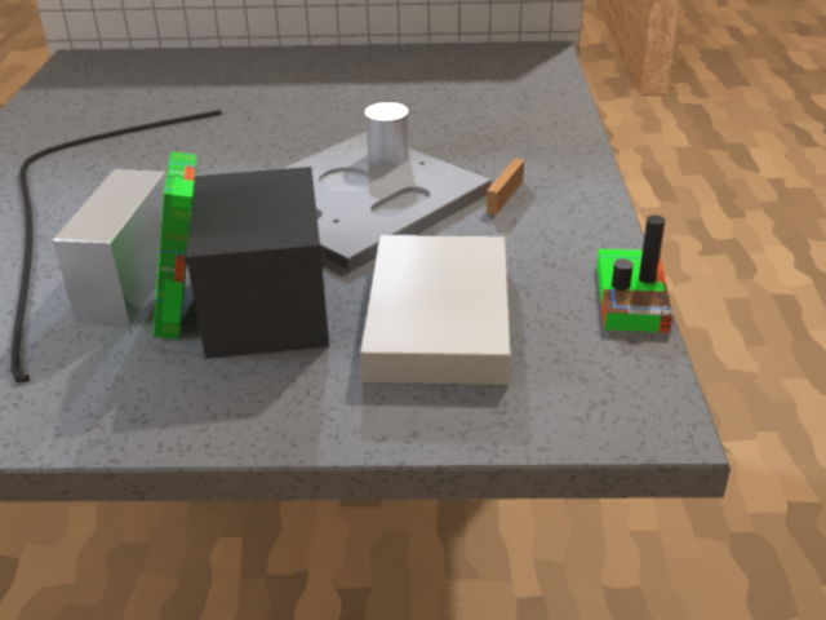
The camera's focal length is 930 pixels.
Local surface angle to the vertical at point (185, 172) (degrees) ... 77 degrees
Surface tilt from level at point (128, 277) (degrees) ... 90 degrees
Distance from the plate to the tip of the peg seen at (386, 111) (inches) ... 2 inches
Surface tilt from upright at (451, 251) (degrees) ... 90 degrees
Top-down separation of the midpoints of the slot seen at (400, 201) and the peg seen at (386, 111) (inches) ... 4 inches
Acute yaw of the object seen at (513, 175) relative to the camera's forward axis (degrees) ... 26 degrees
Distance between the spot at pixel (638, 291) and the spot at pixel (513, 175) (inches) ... 8 inches
